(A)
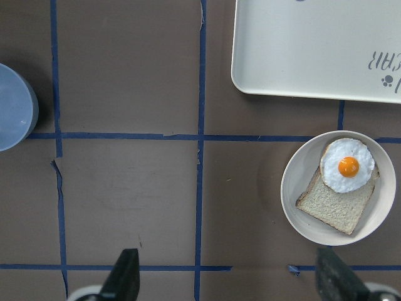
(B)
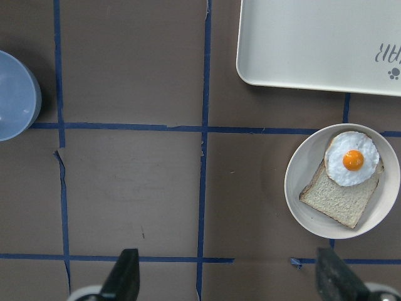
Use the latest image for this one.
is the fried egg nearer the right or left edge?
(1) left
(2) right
2
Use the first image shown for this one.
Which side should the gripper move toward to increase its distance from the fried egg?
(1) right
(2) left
2
